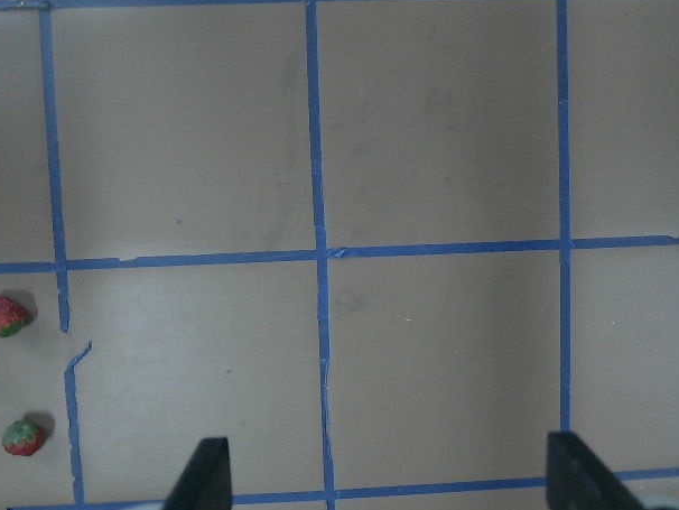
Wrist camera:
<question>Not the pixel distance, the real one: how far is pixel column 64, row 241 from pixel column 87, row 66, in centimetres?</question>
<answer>16.2 cm</answer>
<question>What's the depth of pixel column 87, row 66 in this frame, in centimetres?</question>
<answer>47.8 cm</answer>
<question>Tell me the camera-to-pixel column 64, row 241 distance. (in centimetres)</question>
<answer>48.8 cm</answer>
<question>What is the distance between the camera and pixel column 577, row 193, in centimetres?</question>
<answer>49.8 cm</answer>
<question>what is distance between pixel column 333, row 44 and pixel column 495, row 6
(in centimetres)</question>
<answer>15.5 cm</answer>
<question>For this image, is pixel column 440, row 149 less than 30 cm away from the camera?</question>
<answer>No</answer>
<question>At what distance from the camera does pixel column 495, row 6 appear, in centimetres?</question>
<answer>48.3 cm</answer>
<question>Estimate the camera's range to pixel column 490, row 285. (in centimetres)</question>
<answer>50.2 cm</answer>
